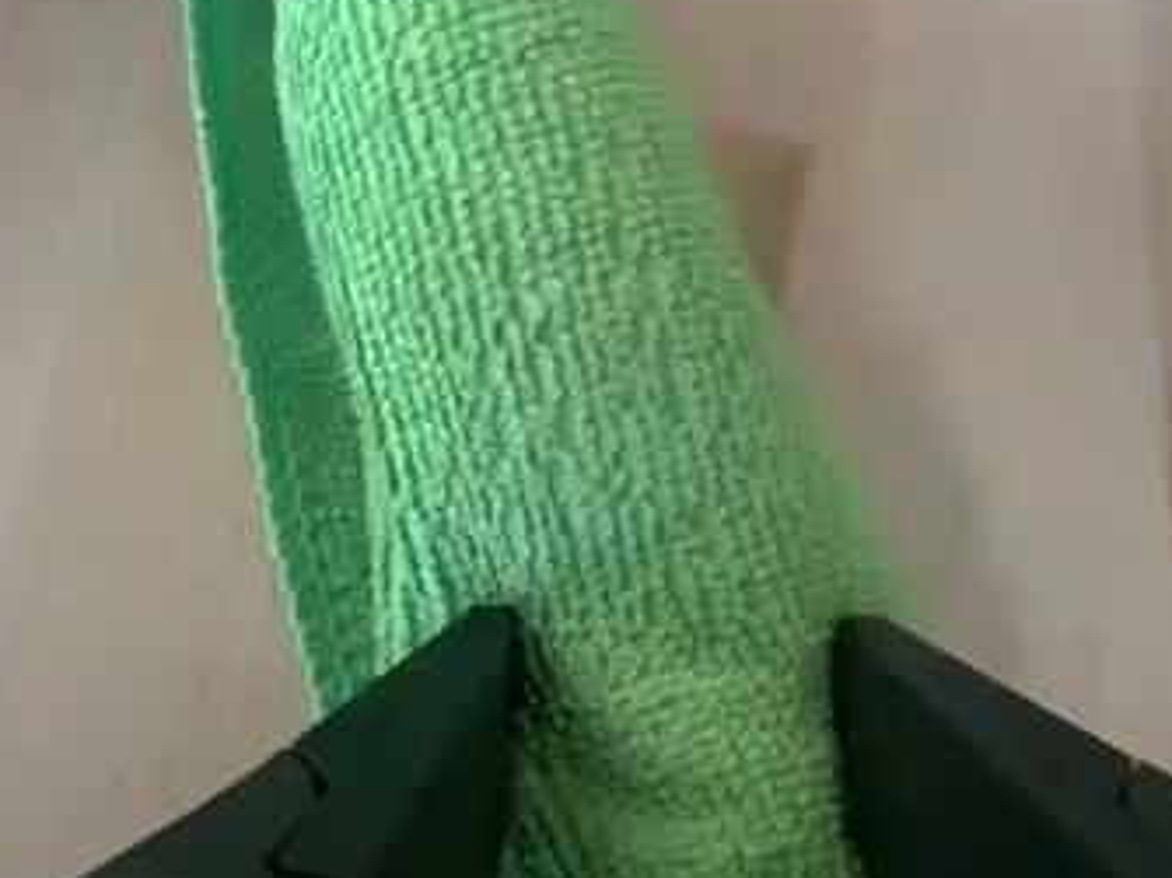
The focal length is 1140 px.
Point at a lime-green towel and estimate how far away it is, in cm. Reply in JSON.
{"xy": [537, 445], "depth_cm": 10.4}
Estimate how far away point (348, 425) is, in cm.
11.6
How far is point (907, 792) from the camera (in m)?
0.087
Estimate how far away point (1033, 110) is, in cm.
14.8
